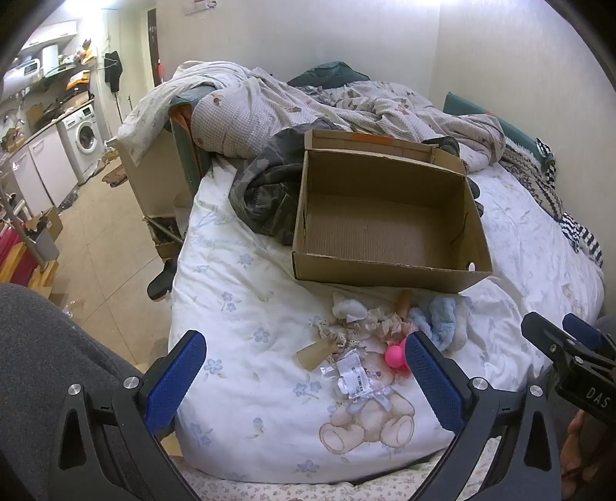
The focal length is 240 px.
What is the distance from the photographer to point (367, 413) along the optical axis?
0.222 m

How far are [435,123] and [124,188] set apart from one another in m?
2.086

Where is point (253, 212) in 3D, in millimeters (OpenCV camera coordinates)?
(-87, -85, 389)

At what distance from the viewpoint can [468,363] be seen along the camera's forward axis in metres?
0.258

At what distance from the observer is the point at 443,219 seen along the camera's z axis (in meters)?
0.407

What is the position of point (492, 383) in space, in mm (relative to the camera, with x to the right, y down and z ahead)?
(271, 176, 228)

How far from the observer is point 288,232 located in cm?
39.2

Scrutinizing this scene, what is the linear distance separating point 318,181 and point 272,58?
4.953 feet

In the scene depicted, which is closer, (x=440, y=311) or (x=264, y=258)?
(x=440, y=311)

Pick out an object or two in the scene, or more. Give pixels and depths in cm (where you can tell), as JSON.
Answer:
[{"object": "clear plastic wrapper", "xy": [354, 378]}, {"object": "brown tag", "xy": [316, 353], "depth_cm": 27.4}, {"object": "crumpled duvet", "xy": [308, 104]}, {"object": "pink round toy", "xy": [397, 357], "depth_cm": 25.3}, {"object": "light blue fluffy cloth", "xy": [443, 320], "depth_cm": 26.6}]

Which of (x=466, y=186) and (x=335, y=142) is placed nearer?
(x=466, y=186)

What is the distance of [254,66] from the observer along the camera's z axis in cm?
120.3

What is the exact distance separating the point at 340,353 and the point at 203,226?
1.112ft

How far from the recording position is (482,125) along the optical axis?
0.671 metres

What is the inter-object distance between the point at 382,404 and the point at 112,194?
2113 millimetres

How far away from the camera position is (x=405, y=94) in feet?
3.704

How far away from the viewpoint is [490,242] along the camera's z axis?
1.355ft

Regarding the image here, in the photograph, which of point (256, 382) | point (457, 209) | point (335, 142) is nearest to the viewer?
point (256, 382)
